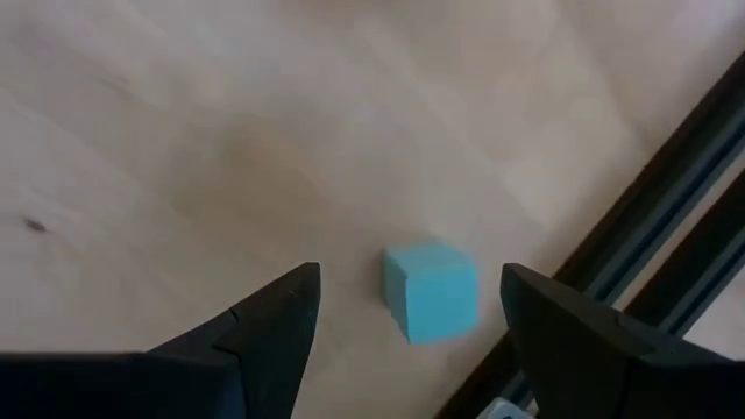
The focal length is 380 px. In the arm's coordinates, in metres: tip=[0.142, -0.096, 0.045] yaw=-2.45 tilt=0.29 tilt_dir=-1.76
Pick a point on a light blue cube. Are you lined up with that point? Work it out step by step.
Light blue cube: pixel (431, 285)
Where the gripper would land: (370, 232)
Offset right in the picture ≈ 0.016 m
Offset up in the picture ≈ -0.015 m
Picture right, in the arm's axes = (cos(yaw), sin(yaw)) = (cos(-2.45), sin(-2.45)) = (-0.770, -0.638)
Picture up, in the arm's axes = (-sin(yaw), cos(yaw)) = (0.638, -0.770)
Move = offset right * picture right + offset up * picture up = 0.016 * (-0.770, -0.638) + (-0.015) * (0.638, -0.770) = (-0.022, 0.001) m
Goal = tip + move = (0.142, -0.096) + (-0.022, 0.001) = (0.120, -0.095) m
Length of the move = sqrt((-0.022)^2 + 0.001^2) = 0.022 m
Lined up (within 0.02 m)? 0.022 >= 0.02, so no
